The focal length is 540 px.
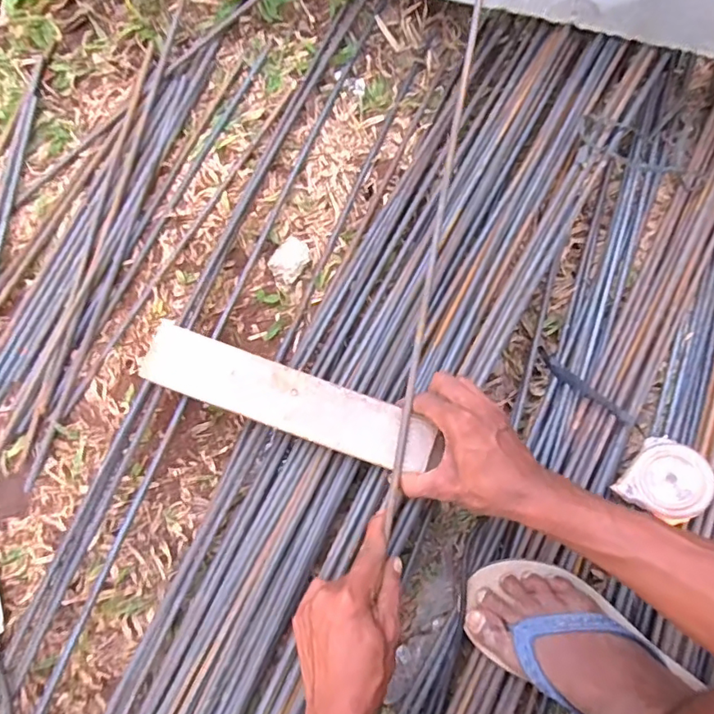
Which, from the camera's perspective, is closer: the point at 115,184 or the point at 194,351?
the point at 194,351

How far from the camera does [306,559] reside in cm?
52.1

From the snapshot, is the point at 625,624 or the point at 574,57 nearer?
the point at 625,624

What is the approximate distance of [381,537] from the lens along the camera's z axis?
18.11 inches

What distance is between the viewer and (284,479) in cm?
53.6

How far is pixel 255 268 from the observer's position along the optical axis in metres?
0.63

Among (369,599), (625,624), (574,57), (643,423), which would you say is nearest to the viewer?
(369,599)

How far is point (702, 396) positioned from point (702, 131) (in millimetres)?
326

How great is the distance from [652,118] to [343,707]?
714 millimetres

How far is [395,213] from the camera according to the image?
2.101 ft

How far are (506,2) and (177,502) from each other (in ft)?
2.23

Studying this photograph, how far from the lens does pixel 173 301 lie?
2.043ft

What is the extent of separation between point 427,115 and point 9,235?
52.3 centimetres

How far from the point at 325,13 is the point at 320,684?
741 millimetres

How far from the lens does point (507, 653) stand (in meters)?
0.49

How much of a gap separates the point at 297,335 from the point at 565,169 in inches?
13.66

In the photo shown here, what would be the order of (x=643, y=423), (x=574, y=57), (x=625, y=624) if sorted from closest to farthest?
(x=625, y=624) → (x=643, y=423) → (x=574, y=57)

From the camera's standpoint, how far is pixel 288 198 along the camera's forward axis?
2.110ft

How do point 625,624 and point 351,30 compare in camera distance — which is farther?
point 351,30

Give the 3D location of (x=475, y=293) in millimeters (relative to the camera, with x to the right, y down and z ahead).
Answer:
(126, -67, 570)

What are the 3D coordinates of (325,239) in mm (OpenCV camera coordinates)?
(-37, -140, 648)

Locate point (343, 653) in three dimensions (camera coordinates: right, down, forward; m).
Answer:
(-0.010, 0.222, 0.404)

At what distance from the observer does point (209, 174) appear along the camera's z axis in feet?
2.11
